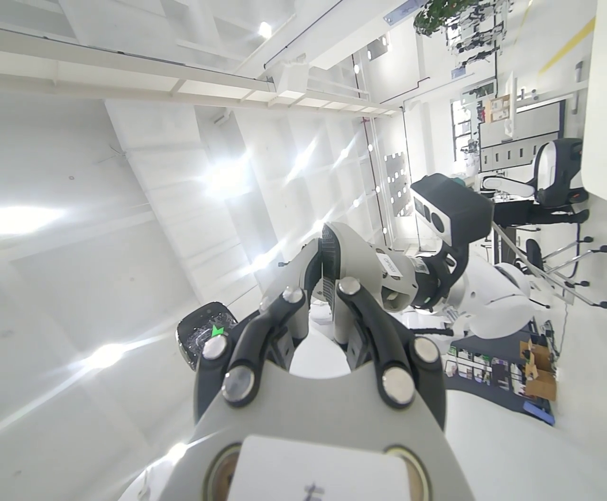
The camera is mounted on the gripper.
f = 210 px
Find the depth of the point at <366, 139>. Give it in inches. Approx. 297.0 inches
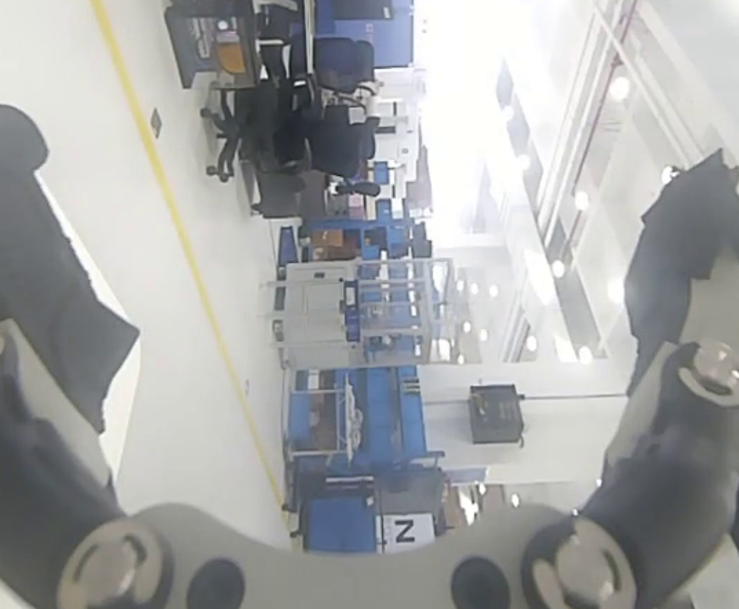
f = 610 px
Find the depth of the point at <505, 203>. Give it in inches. Approx. 265.6 inches
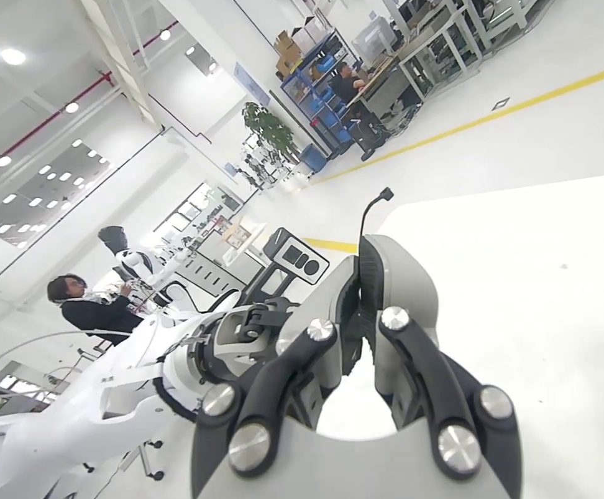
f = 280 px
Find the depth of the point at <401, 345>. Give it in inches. Approx. 3.0 inches
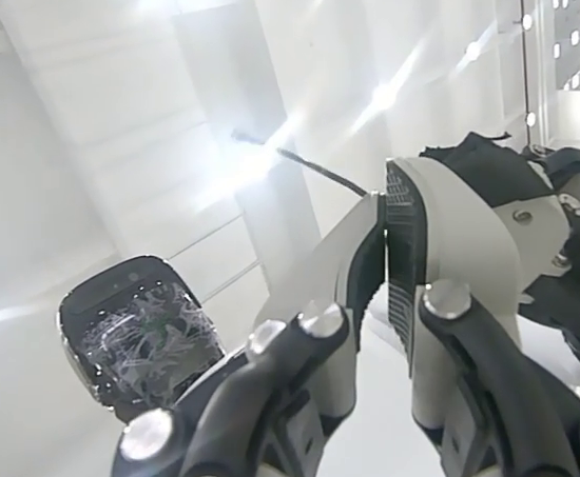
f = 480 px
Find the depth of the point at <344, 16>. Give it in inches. Approx. 212.2 inches
